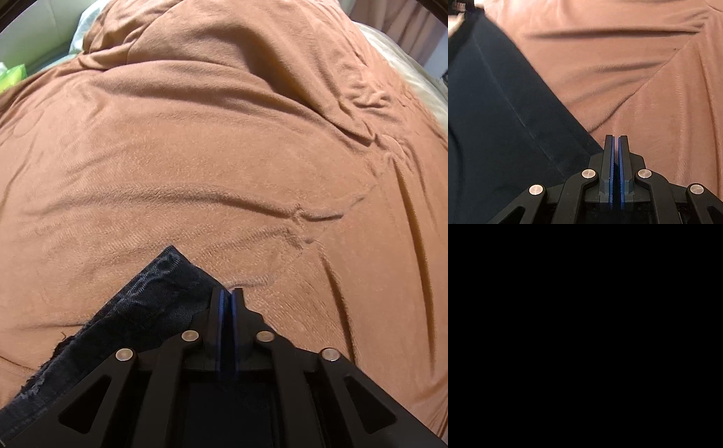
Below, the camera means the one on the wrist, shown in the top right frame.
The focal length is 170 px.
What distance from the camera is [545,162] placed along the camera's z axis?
160 millimetres

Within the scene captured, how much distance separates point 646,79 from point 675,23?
4.17 inches

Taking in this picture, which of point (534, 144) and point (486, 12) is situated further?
point (486, 12)

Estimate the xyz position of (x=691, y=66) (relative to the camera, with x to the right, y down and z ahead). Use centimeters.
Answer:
(12.3, -5.3, 17.2)

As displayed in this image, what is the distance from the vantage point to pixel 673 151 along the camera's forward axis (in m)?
0.145

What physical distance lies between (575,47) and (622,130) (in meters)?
0.131

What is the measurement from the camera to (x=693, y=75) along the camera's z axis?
0.548 feet

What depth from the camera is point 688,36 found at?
0.187 meters

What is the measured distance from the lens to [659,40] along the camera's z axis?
195mm

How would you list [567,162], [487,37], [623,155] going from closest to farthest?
[623,155]
[567,162]
[487,37]

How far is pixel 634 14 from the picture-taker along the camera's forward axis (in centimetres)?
22.0

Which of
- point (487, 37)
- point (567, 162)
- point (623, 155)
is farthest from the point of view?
point (487, 37)

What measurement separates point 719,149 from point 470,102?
1.036 feet

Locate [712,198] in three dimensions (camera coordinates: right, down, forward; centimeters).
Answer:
(5.2, 4.0, 5.3)

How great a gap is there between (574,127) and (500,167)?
9.5 cm

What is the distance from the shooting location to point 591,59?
211 mm

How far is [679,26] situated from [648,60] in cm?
7.9

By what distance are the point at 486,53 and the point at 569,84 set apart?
173 mm

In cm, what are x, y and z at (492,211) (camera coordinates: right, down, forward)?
(-10.8, 11.0, 15.1)

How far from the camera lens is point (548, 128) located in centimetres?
17.4

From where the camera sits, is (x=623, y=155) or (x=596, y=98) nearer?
(x=623, y=155)

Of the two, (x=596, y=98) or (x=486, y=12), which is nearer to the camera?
(x=596, y=98)

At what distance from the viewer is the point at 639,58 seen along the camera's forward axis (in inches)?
7.61
